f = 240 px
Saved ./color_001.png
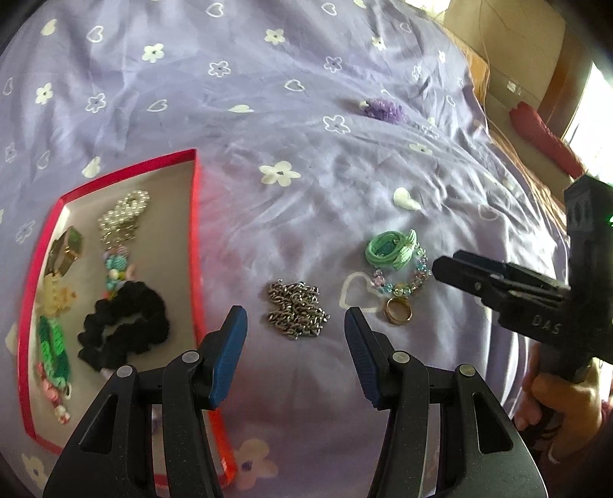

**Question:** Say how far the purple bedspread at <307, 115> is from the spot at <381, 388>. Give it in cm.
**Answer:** 35.2 centimeters

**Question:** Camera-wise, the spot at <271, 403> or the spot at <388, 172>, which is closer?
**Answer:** the spot at <271, 403>

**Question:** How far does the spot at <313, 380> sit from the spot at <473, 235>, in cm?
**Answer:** 24.8 centimeters

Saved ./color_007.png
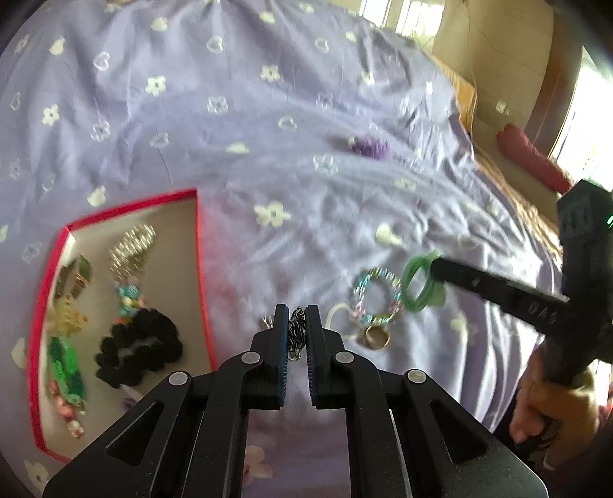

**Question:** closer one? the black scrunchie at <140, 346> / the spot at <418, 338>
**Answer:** the black scrunchie at <140, 346>

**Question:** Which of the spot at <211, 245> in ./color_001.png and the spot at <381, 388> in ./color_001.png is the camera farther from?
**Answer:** the spot at <211, 245> in ./color_001.png

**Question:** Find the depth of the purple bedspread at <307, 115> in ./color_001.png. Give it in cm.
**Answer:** 31.2 centimeters

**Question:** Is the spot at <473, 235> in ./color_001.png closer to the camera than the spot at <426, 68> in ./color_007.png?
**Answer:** yes

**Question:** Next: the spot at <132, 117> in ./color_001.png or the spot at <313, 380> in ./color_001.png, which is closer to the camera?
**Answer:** the spot at <313, 380> in ./color_001.png

